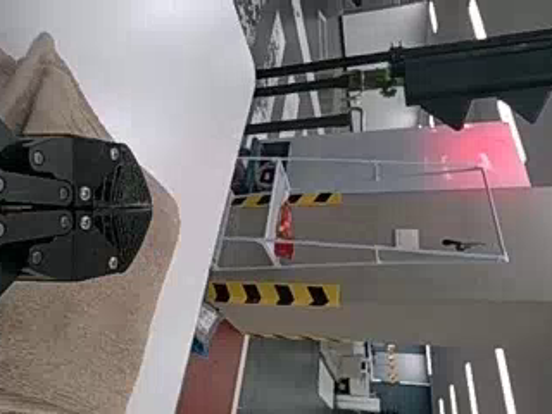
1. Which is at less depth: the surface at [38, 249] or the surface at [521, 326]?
The surface at [38, 249], by the look of it.
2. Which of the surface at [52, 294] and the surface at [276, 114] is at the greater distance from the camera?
That's the surface at [276, 114].
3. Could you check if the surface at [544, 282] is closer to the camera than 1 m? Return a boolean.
false
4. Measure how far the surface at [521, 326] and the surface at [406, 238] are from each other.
Around 0.77 m.
